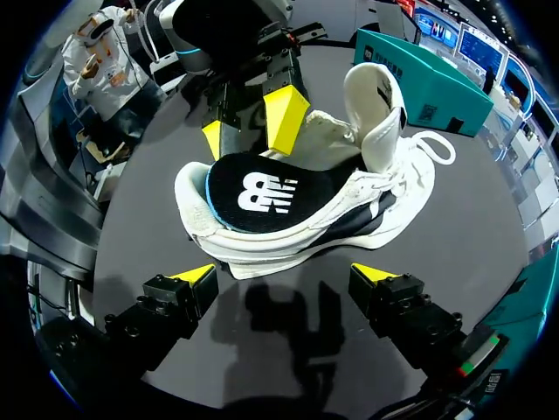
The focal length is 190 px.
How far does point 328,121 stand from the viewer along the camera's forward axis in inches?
5.06

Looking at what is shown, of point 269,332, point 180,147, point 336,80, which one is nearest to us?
point 269,332

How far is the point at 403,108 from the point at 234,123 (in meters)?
0.125

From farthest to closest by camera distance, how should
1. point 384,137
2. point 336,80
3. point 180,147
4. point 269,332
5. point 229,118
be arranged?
point 336,80
point 180,147
point 269,332
point 229,118
point 384,137

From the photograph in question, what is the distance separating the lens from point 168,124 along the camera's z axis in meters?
0.347

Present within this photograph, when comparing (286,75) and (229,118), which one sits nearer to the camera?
(286,75)

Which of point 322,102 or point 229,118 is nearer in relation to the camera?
point 229,118

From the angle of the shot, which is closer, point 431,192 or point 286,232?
point 286,232

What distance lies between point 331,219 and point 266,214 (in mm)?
44

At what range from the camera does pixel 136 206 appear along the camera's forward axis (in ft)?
0.794

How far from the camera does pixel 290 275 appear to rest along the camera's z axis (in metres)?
0.185

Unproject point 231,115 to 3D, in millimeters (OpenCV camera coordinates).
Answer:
(-41, -70, 136)

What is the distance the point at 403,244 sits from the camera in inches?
7.35

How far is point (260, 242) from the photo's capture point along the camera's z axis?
12.0 cm

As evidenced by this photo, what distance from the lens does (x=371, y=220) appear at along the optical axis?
0.146 m

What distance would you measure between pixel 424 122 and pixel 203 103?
0.501 meters

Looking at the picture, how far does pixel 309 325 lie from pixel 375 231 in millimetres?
115

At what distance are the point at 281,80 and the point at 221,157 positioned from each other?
2.62 inches

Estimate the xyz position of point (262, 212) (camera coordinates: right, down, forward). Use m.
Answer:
(-0.013, 0.007, 0.126)

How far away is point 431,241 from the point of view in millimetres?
183

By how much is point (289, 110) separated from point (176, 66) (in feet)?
8.174

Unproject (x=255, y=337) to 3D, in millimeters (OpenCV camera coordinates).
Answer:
(-27, 139, 153)

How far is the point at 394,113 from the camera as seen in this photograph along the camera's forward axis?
0.238 feet
